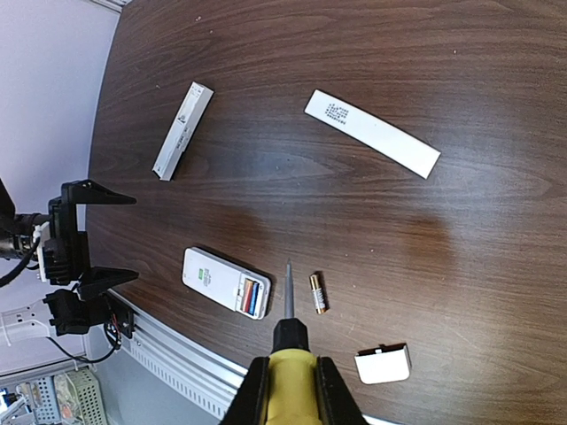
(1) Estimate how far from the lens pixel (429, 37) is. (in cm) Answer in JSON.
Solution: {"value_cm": 25.3}
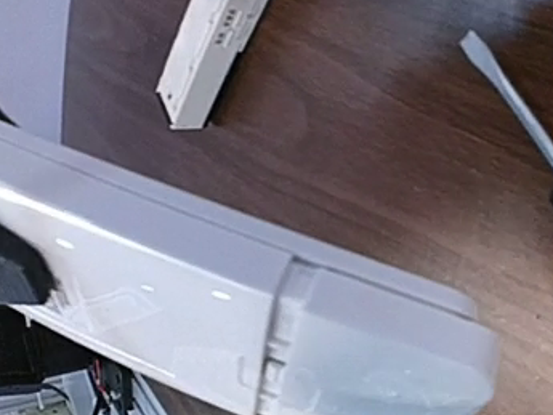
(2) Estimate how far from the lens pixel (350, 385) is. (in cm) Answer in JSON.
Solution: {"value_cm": 9.3}
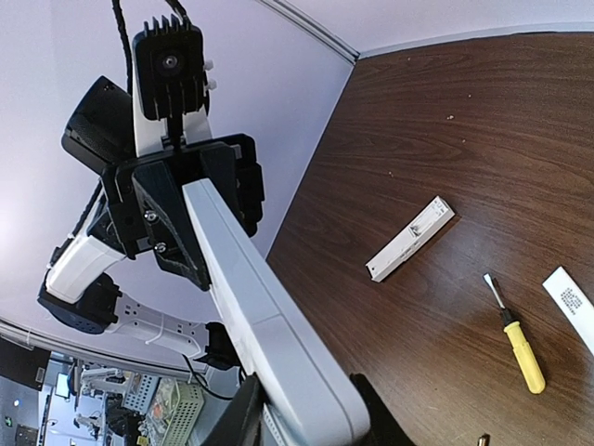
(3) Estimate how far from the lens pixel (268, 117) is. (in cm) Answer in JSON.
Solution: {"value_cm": 73.7}
